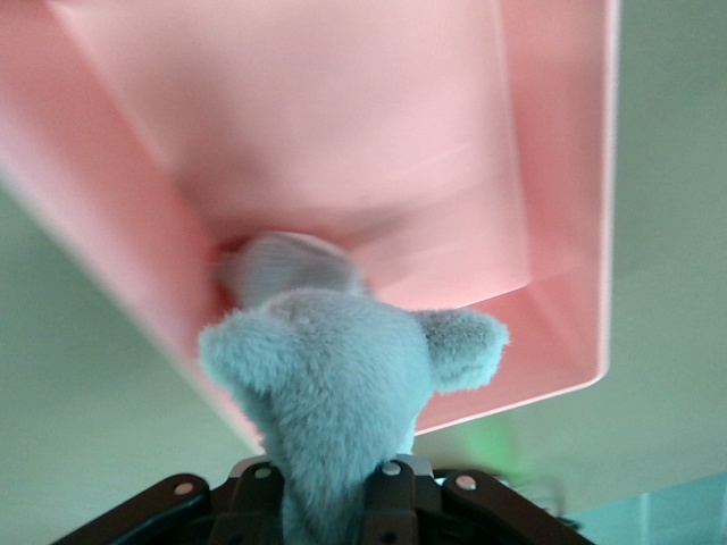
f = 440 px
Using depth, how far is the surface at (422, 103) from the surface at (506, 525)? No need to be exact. 9in.
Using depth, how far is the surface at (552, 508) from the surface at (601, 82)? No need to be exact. 26in.
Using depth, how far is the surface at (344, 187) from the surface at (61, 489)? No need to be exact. 19in.
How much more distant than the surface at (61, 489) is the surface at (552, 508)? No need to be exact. 7in.
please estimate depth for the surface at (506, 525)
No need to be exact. 4in.
